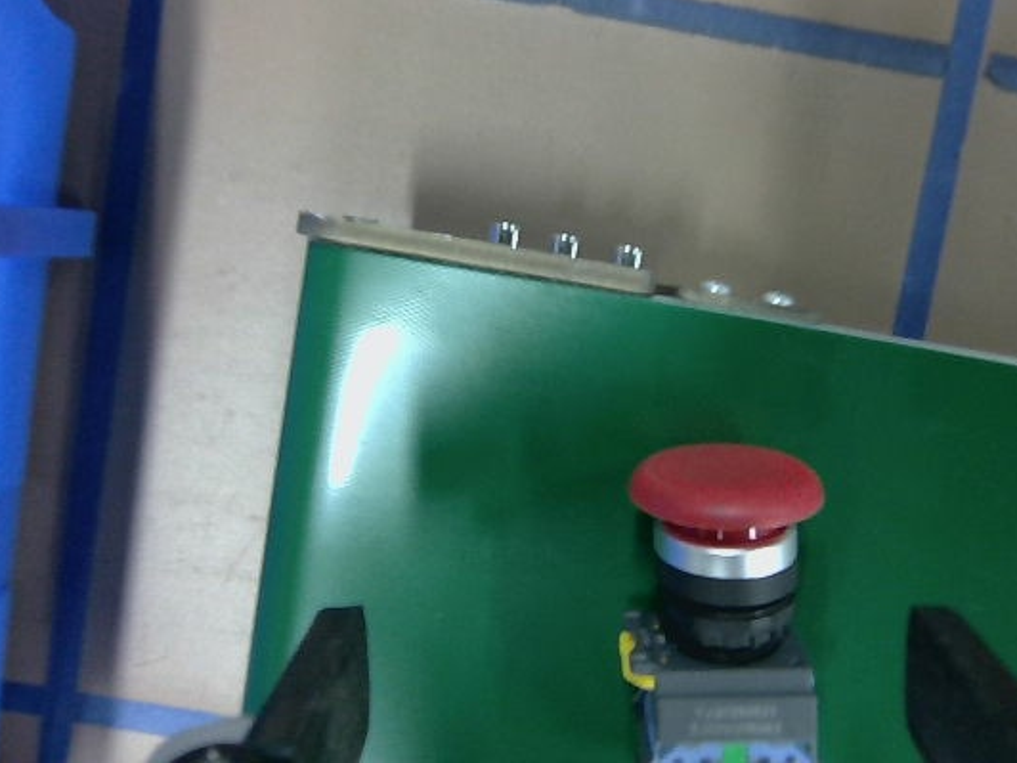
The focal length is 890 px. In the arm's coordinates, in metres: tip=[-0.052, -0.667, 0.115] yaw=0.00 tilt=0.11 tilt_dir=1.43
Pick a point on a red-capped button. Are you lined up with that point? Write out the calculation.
Red-capped button: pixel (725, 505)
Going straight down, the gripper lands at: (629, 554)
Error right in the picture ≈ 0.019 m
Error up in the picture ≈ 0.015 m
Picture right, in the arm's axes = (cos(yaw), sin(yaw)) = (cos(0.00), sin(0.00)) = (1.000, 0.000)
Picture up, in the arm's axes = (-sin(yaw), cos(yaw)) = (0.000, 1.000)
Move = error right × picture right + error up × picture up = 0.019 × (1.000, 0.000) + 0.015 × (0.000, 1.000) = (0.019, 0.015) m
New position = tip + move = (-0.052, -0.667) + (0.019, 0.015) = (-0.033, -0.652) m
Length of the move = √(0.019² + 0.015²) = 0.024 m
Lined up (within 0.02 m)? 0.024 ≥ 0.02, so no
